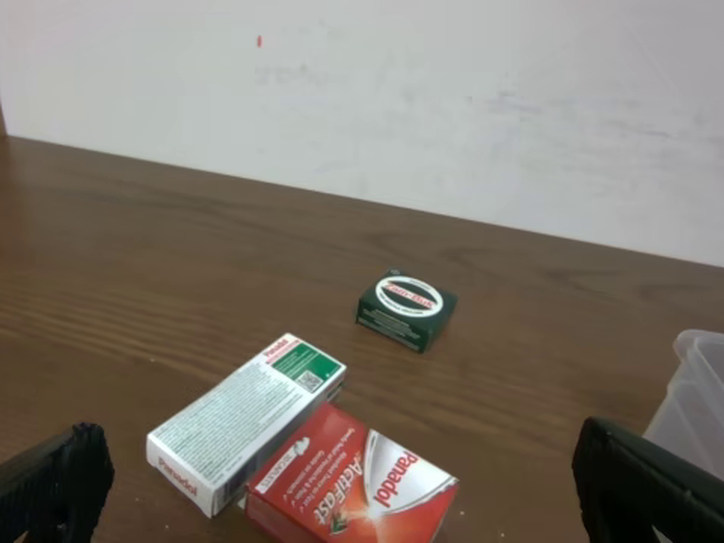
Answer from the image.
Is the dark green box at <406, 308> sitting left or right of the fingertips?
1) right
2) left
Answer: 1
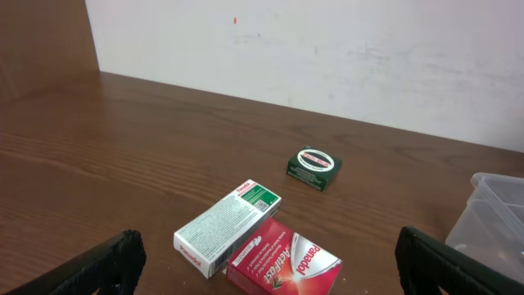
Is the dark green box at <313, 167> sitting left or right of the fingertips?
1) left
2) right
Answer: 2
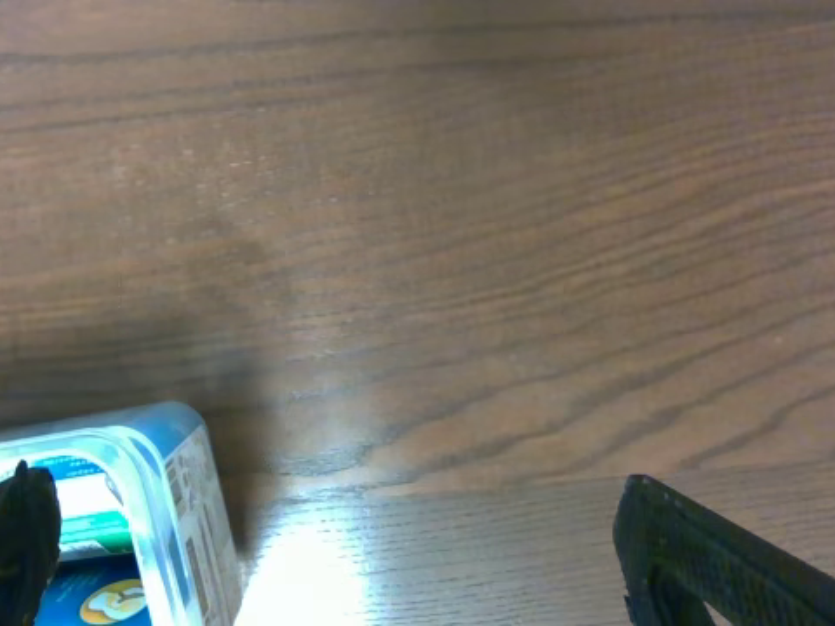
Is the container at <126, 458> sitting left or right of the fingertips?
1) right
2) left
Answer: 2
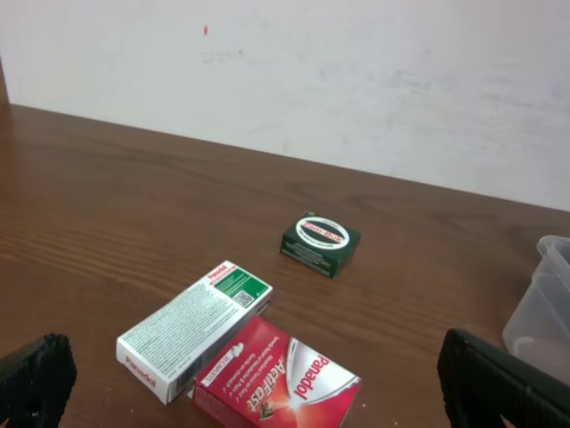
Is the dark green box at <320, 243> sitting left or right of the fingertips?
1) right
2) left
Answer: 1
